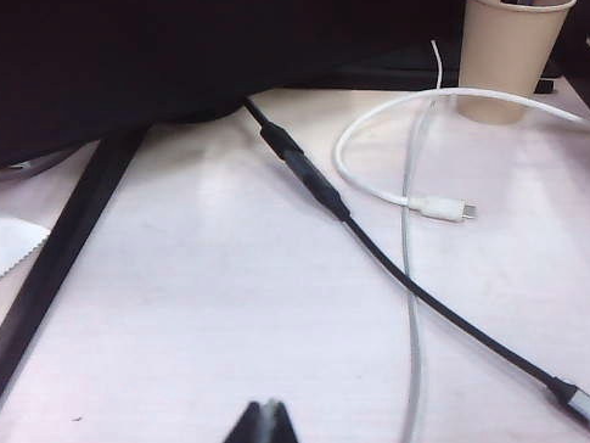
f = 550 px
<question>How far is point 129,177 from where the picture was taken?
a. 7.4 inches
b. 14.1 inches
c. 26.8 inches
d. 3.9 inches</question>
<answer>b.</answer>
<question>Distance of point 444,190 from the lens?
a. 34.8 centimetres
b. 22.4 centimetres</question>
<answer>a.</answer>
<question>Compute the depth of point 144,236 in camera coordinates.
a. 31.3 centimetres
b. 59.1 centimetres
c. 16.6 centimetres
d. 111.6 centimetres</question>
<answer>a.</answer>
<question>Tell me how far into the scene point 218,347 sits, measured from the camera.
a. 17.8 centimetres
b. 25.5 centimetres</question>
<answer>b.</answer>
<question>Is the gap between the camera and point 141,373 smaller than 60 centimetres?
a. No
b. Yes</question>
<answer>b.</answer>
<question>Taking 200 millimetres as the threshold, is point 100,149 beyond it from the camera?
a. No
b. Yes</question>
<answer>b.</answer>
